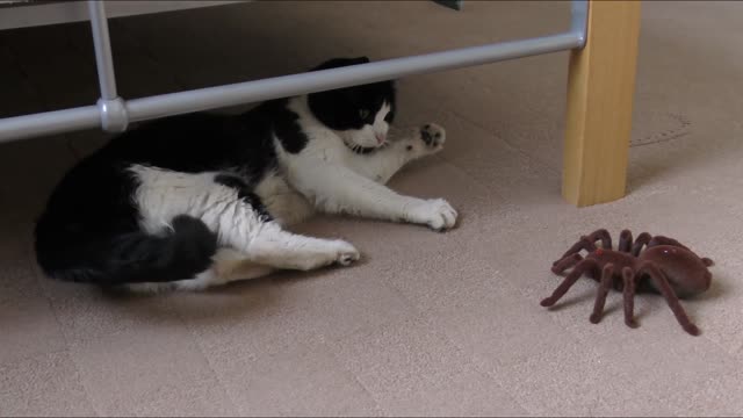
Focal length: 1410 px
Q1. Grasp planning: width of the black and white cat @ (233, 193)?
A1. 0.19 metres

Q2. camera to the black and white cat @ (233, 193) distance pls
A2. 1.66 metres

